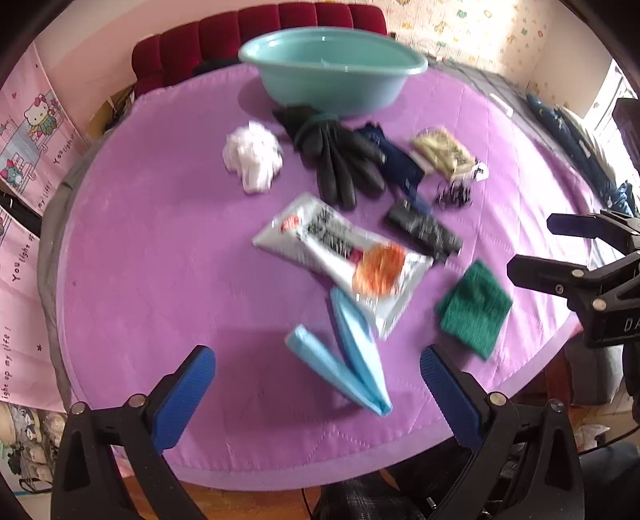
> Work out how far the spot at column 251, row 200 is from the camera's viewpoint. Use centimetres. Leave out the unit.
23.4
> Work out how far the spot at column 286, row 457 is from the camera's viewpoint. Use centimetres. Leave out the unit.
15.1
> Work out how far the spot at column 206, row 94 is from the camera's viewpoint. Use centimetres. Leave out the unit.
32.7
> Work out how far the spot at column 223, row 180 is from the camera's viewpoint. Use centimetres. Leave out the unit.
24.4
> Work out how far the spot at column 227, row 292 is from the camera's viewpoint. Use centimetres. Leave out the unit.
19.9
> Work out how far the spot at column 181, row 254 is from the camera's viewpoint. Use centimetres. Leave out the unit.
21.0
